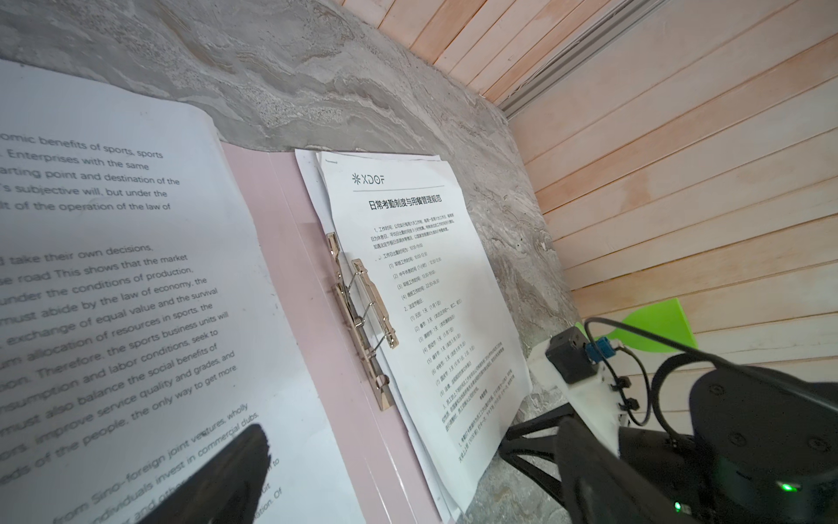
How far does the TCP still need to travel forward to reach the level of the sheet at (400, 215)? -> Roughly 23.5 centimetres
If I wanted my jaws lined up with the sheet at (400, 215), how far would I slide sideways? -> 0.8 centimetres left
